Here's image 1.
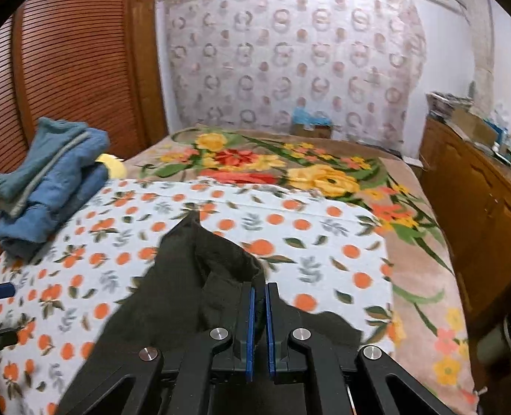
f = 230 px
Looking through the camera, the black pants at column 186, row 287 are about nineteen centimetres away.
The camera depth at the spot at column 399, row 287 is forty-eight centimetres.
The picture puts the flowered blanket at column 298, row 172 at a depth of ninety-seven centimetres.
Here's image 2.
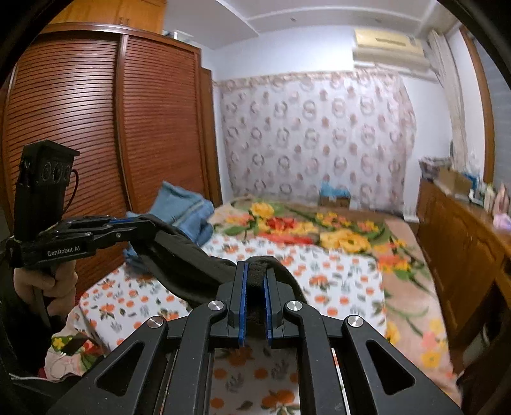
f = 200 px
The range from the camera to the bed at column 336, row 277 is forty-three centimetres.
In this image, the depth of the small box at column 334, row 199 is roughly one hundred eighty-nine centimetres.
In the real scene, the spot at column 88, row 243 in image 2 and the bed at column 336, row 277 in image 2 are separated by forty-seven centimetres, point to point.
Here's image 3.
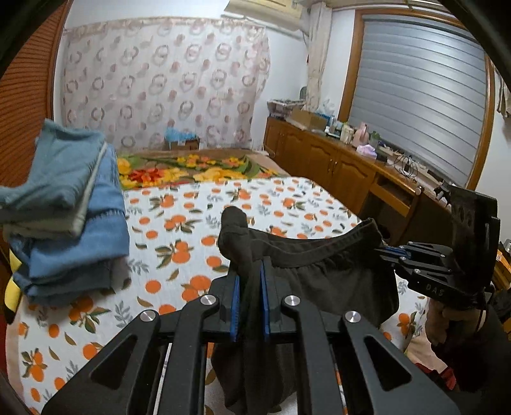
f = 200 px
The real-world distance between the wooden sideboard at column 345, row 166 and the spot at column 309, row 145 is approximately forty-five centimetres.
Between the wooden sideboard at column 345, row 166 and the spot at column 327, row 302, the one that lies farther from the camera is the wooden sideboard at column 345, row 166.
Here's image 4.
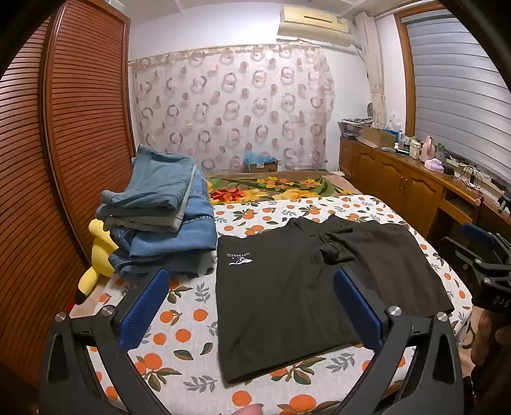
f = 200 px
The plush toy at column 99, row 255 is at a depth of fifty-three centimetres.
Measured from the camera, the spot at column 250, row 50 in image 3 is one hundred fifty-nine centimetres away.
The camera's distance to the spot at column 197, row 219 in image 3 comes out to thirty-four centimetres.
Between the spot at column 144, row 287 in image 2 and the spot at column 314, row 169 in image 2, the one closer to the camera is the spot at column 144, row 287 in image 2.
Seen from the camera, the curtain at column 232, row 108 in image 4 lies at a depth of one hundred ninety centimetres.
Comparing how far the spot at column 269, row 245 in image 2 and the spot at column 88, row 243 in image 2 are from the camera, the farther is the spot at column 269, row 245 in image 2.
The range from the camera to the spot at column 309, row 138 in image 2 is one hundred ninety-eight centimetres.
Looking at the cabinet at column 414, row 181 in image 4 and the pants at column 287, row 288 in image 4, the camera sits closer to the pants.
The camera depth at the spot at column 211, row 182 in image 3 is forty-five centimetres.
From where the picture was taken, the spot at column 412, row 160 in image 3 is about one hundred sixteen centimetres away.
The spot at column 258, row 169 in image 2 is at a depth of two hundred thirty-eight centimetres.
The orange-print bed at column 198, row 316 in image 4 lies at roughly twenty-four centimetres from the camera.
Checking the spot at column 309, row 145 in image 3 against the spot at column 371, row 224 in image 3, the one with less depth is the spot at column 371, row 224 in image 3.
